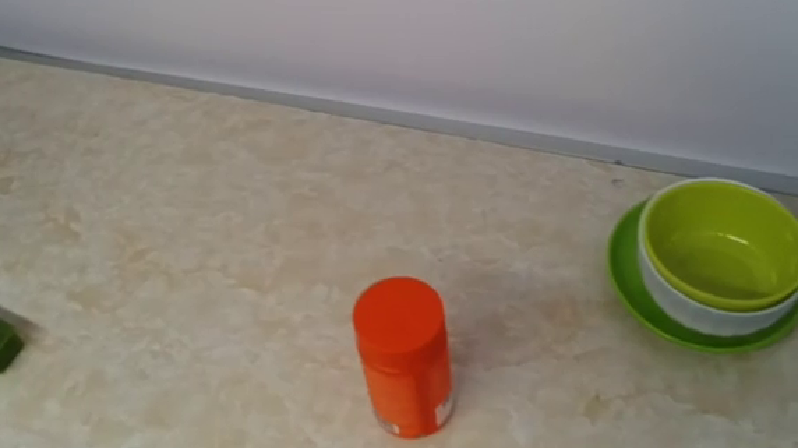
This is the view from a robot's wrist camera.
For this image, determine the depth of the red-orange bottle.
0.386 m
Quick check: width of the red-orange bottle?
0.048 m
